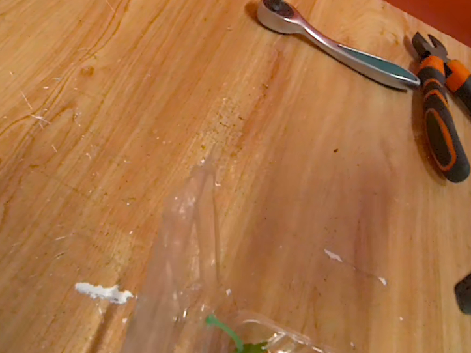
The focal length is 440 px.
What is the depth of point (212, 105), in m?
0.30
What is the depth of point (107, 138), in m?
0.26
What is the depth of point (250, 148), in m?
0.29
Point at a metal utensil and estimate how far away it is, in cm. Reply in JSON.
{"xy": [280, 17], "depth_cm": 35.4}
